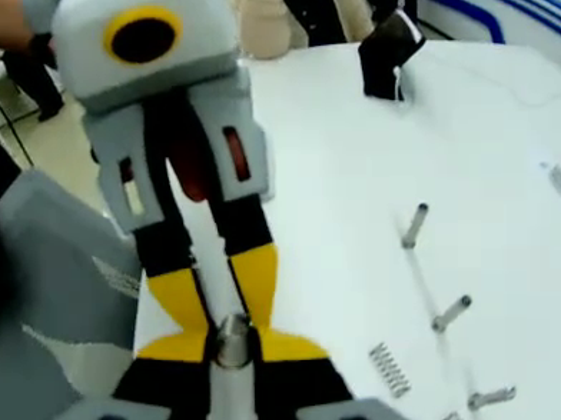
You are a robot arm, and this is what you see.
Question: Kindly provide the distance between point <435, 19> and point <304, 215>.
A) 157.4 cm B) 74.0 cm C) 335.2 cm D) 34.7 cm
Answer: C

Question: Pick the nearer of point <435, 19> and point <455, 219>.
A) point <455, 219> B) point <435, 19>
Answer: A

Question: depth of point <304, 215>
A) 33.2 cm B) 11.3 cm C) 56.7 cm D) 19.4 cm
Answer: A

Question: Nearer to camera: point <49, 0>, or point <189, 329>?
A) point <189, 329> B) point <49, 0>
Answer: B

